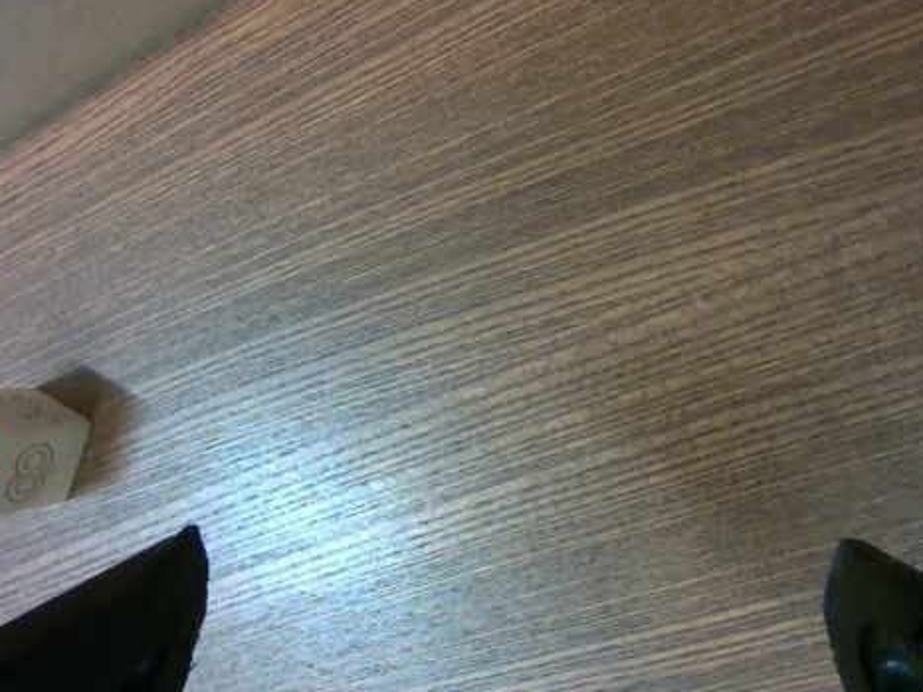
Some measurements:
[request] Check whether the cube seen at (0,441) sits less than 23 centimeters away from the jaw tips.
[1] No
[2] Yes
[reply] 2
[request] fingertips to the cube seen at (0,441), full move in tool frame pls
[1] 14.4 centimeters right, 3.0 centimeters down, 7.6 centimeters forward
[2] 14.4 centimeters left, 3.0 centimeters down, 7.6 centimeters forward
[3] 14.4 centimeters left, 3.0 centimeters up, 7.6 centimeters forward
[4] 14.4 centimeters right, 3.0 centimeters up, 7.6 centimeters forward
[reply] 2
